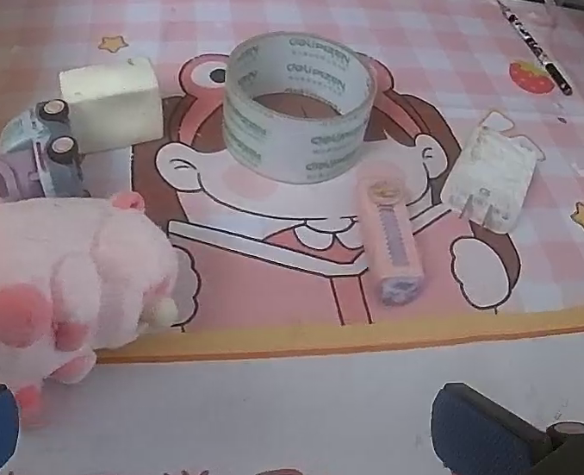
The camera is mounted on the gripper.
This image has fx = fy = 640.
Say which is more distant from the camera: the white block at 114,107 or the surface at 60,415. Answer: The white block at 114,107
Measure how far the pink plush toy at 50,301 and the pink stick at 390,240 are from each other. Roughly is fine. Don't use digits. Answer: Seventeen centimetres
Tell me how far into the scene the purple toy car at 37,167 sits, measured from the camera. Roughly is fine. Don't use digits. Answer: Twenty-eight centimetres
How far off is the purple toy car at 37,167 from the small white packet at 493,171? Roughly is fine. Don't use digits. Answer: Twenty-three centimetres
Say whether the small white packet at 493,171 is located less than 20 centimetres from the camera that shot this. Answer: No
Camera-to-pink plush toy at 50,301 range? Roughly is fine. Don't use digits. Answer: Twenty centimetres
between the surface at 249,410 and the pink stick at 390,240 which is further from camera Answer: The pink stick at 390,240
